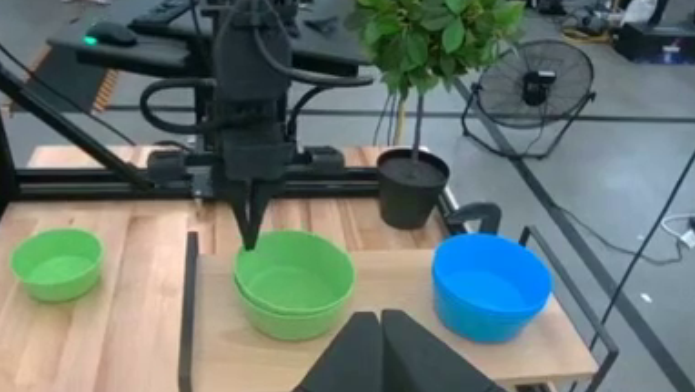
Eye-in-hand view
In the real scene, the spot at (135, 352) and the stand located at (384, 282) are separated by 32.2 cm, point to point.
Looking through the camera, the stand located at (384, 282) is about 65.5 cm away.
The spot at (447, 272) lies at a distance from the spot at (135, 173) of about 57.4 cm.
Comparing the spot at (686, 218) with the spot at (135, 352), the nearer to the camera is the spot at (135, 352).
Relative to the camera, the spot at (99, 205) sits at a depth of 94.4 cm.
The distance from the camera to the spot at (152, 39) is 137.4 cm.
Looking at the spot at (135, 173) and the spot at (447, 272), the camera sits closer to the spot at (447, 272).
